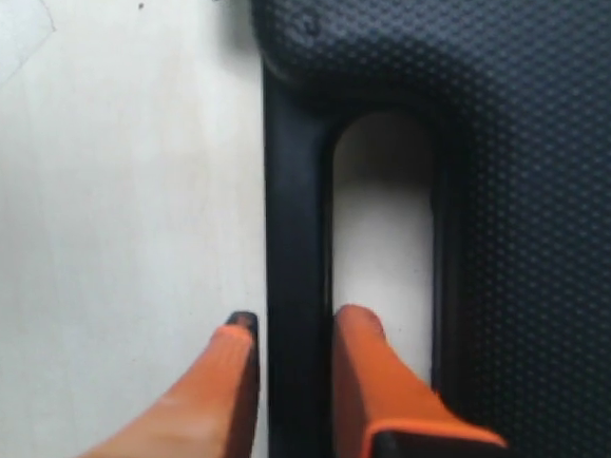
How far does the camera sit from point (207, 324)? roughly 10.6 cm
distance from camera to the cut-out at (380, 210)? roughly 14.0 cm
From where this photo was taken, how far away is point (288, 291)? roughly 12.0 cm
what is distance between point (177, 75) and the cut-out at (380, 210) roughly 6.8 cm
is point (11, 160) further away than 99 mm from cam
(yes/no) yes
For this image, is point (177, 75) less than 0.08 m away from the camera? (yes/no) no
